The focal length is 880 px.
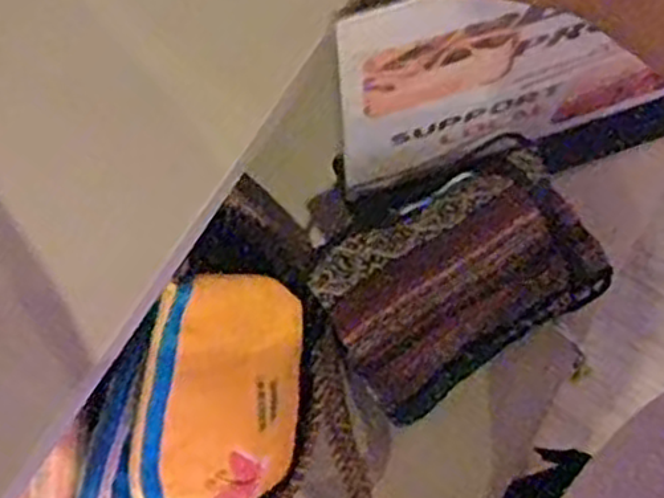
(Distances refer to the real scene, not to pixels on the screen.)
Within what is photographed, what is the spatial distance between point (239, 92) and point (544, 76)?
0.200 m

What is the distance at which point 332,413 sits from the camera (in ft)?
1.789

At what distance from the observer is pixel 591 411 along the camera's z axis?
1551mm

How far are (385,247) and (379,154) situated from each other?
0.258 feet

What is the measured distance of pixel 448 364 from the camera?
52.0 centimetres

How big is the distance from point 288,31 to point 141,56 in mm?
77

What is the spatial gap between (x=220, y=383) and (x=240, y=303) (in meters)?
0.043

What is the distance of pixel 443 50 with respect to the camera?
1.546 ft

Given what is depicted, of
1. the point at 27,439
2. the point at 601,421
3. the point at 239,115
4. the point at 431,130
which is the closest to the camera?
the point at 27,439

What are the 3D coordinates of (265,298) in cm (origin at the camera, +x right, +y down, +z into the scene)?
(-3.7, 2.7, 48.5)

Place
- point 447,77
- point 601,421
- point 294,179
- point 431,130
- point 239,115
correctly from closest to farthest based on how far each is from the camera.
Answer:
point 239,115, point 447,77, point 431,130, point 294,179, point 601,421

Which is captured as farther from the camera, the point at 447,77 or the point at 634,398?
the point at 634,398

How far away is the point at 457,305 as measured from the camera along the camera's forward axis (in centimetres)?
51.5

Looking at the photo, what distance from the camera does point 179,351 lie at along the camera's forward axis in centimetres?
44.9

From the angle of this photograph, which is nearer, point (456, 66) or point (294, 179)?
point (456, 66)

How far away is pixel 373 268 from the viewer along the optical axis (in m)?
0.496

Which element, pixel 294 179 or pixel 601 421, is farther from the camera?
pixel 601 421

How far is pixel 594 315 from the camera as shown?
63.09 inches

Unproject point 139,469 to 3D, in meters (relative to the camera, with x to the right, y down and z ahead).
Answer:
(-0.102, 0.117, 0.466)

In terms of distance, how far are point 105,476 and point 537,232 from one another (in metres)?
0.281

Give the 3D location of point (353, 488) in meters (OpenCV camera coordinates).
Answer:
(0.013, 0.144, 0.528)

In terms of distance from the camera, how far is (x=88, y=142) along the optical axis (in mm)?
449

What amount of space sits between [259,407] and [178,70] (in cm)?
18.6
